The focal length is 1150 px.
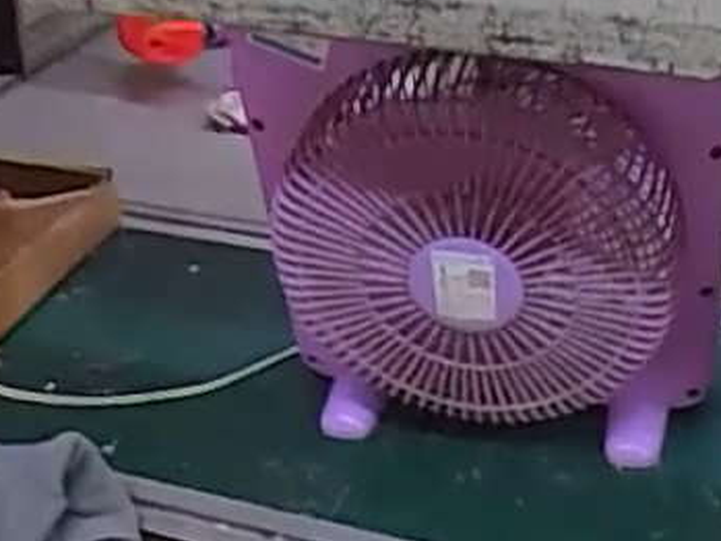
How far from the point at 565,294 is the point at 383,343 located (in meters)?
0.13

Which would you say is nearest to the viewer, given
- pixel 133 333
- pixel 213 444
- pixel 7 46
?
pixel 7 46

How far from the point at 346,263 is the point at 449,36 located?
22.1cm

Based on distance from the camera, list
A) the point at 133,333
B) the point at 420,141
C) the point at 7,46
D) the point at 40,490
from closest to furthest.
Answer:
1. the point at 7,46
2. the point at 420,141
3. the point at 40,490
4. the point at 133,333

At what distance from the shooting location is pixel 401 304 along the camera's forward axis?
73.1cm

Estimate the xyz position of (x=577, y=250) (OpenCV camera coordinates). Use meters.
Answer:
(0.132, -0.012, 0.692)

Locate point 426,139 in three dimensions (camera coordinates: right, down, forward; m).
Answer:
(0.038, -0.073, 0.648)

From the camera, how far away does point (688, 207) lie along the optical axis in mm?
707

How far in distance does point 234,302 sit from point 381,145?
36.6 cm

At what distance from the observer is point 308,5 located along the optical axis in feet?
1.84

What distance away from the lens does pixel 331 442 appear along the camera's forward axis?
0.82 meters

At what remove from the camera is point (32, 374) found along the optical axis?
0.94 m

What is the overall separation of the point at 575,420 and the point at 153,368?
34.0 centimetres

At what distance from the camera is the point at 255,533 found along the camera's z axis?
2.494 ft

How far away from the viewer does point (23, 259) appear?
989 millimetres

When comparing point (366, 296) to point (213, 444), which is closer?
point (366, 296)

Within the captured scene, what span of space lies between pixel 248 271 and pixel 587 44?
1.810ft

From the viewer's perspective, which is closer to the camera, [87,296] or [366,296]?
[366,296]

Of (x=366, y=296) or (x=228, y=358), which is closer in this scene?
(x=366, y=296)

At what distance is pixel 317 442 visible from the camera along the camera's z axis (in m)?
0.83

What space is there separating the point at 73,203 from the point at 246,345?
0.21 m

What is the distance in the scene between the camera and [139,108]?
1.29 meters

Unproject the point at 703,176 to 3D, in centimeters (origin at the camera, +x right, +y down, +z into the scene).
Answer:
(21.3, -5.9, 69.9)
